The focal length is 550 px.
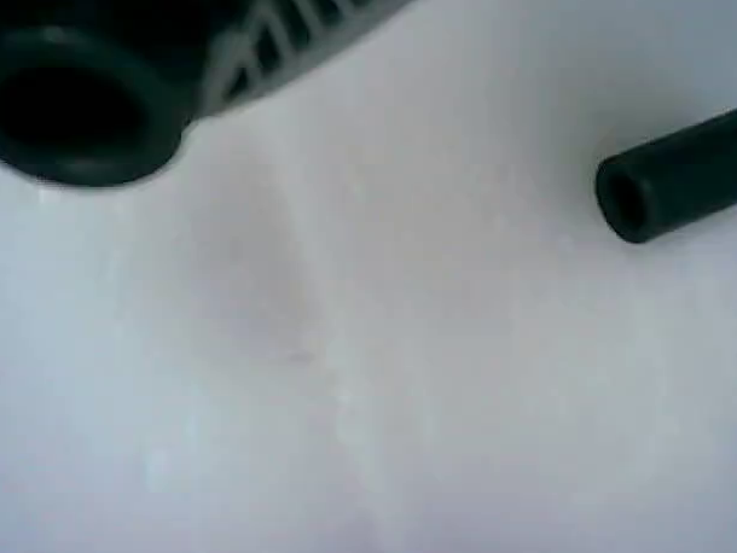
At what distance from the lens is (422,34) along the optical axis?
21.9 cm

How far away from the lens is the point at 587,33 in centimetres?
20.9

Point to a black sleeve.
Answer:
(679,172)

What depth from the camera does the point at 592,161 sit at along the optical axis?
208mm

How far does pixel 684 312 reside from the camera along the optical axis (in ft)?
0.666

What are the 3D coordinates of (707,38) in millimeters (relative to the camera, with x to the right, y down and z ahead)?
(123, -87, 201)

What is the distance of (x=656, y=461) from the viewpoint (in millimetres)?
204

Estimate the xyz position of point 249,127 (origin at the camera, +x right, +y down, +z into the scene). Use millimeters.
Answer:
(-50, -63, 231)

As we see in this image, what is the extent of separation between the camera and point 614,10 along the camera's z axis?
20.7 cm

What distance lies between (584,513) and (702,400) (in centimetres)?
6.0

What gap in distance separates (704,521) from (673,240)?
0.102 metres

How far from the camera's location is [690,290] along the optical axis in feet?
0.665

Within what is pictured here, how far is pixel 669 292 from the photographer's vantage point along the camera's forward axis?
0.204 meters
